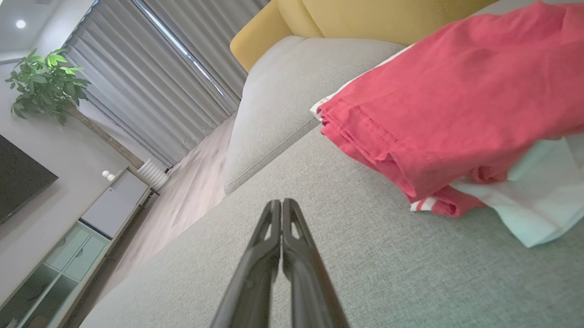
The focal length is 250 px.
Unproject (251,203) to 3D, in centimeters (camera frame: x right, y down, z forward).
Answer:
(-5.6, 5.5, 34.5)

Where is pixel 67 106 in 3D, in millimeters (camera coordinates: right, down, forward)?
(-2603, -675, 2811)

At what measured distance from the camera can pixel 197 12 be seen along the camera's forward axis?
124.66 inches

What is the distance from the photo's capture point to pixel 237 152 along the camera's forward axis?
2.266ft

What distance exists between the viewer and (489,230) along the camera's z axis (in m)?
0.14

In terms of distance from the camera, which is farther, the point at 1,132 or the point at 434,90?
the point at 1,132

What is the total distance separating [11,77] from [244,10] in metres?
2.61

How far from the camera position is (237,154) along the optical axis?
2.233 ft

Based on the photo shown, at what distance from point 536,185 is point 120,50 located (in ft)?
13.61

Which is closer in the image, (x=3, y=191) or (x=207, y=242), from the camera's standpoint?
(x=207, y=242)

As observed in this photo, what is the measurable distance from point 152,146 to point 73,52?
4.917 feet

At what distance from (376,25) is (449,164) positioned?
2.294ft

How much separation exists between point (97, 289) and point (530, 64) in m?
2.71

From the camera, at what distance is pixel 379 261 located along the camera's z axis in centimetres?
16.9

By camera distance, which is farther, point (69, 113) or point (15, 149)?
point (69, 113)

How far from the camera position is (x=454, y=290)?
133 millimetres

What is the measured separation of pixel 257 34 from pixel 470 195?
2.76 metres

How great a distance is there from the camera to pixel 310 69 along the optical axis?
30.88 inches

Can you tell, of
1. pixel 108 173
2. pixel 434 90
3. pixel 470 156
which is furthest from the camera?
pixel 108 173

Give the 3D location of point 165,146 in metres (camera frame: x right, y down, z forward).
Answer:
(-1.923, -0.274, 3.804)

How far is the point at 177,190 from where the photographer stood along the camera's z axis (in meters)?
2.55

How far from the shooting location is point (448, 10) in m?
0.49

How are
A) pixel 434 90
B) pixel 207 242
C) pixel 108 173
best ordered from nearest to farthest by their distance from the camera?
pixel 434 90 < pixel 207 242 < pixel 108 173
